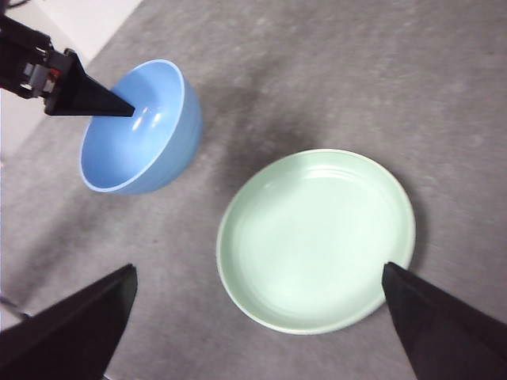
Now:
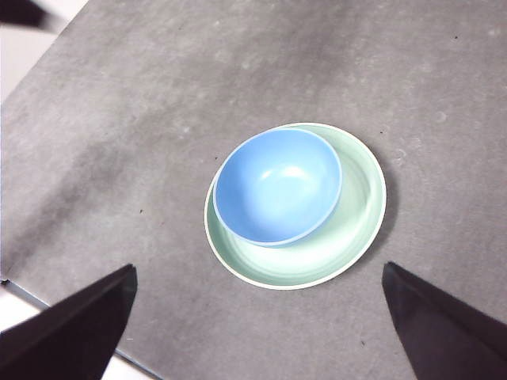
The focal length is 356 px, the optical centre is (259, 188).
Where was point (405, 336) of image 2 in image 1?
on the gripper
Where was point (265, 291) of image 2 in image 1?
[280, 334]
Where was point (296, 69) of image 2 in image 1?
[316, 93]
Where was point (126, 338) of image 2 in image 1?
[134, 378]
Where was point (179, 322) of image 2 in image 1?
[188, 364]
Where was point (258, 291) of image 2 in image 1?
[273, 333]
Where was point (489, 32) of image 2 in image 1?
out of view
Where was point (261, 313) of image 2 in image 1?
[275, 358]
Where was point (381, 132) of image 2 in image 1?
[408, 158]
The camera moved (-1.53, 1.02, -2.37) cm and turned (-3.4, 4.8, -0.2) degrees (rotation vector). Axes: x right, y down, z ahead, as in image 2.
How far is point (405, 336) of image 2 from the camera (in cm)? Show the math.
In image 1: it moves with the camera, so can't triangulate
Depth ≈ 10.7 cm
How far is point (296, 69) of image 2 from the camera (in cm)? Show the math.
In image 1: (316, 93)
Lens distortion: small
Corrected for the turn = (316, 93) rotated by (3.4, -4.8, 0.2) degrees = (287, 71)
Parallax in x = 287 - 296 = -9 px, too small to triangulate
Depth ≈ 50.9 cm
